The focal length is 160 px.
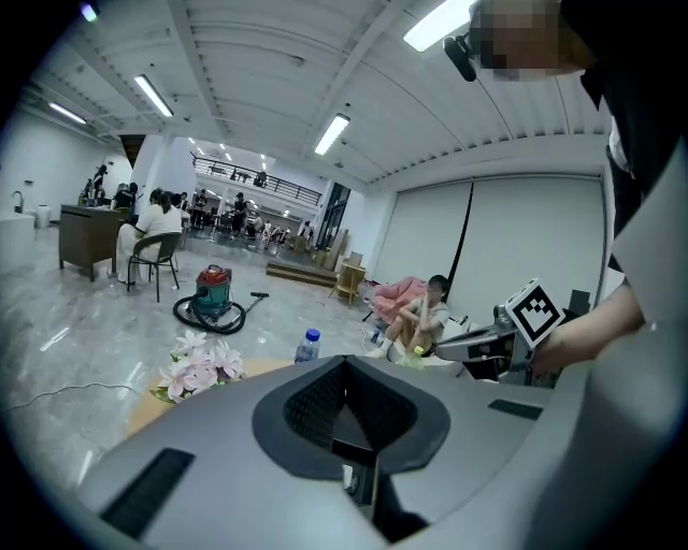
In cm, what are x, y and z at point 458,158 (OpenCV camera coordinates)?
(170.0, -173.4, 174.3)

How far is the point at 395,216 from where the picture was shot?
329.1 cm

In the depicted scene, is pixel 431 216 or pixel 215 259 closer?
pixel 431 216

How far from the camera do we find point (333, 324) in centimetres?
200.4

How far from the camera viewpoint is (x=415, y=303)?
154.0 cm

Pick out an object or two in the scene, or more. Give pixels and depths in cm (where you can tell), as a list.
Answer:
- tabletop [149, 409]
- flowers [198, 364]: 23.0 cm
- water bottle [310, 347]

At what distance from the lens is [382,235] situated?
344.5 centimetres

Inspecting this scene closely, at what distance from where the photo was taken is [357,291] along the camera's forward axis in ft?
10.036

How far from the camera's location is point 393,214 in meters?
3.320

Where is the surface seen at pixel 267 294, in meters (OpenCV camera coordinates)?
(-1.047, 0.245, 2.181)

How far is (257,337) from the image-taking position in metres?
1.284

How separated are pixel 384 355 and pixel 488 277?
1.574 m

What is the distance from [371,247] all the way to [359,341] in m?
2.293

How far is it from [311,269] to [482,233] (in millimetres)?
3461

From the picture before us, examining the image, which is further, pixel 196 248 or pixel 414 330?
pixel 196 248

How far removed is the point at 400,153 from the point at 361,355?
3.153 meters

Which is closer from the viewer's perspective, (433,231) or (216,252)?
(433,231)

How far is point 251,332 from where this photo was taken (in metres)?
1.318
